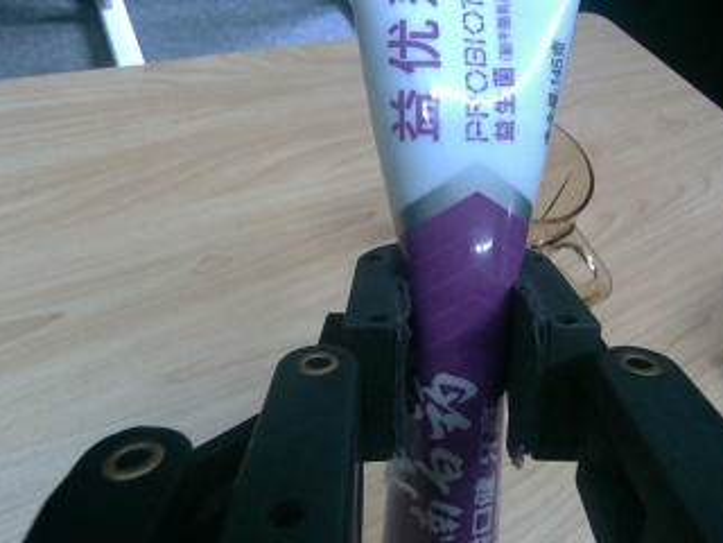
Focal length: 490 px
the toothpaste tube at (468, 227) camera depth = 83 mm
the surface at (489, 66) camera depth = 76 mm
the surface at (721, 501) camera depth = 46 mm
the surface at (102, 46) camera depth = 1353 mm
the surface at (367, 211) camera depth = 315 mm
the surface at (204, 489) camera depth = 65 mm
